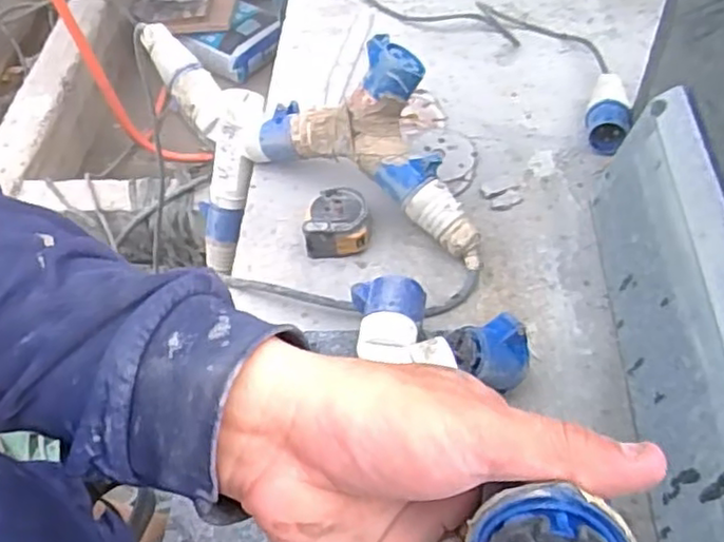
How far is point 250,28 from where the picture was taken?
1989 mm

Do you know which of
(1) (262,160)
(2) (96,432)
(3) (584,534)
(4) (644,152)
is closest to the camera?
(3) (584,534)

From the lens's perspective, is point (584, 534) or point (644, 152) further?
point (644, 152)

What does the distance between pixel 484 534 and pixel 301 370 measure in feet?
0.251

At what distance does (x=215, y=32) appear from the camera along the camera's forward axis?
194.8 cm

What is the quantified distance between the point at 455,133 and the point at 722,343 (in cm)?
42.2

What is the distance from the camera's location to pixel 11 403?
0.262 m

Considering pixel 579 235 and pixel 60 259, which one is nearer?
pixel 60 259

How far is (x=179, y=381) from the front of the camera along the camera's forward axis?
23.3 centimetres

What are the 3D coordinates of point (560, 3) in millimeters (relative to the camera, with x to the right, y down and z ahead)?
(283, -381, 994)

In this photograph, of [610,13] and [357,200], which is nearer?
[357,200]

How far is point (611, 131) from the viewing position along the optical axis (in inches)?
30.00

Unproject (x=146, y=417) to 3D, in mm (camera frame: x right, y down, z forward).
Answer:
(-74, 50, 238)

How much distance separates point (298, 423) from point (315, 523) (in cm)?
3.5

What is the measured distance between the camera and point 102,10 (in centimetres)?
198.6

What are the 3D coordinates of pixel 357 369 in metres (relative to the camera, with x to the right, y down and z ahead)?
(-0.002, 0.032, 0.226)

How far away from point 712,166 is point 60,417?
51.5cm

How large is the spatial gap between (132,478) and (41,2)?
211.5 centimetres

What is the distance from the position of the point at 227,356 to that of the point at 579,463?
0.115 metres

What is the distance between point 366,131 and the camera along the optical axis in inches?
27.81

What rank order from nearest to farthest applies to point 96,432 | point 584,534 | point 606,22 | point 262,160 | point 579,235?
1. point 584,534
2. point 96,432
3. point 579,235
4. point 262,160
5. point 606,22

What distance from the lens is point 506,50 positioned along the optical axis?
0.928m

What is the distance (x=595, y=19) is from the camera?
3.172ft
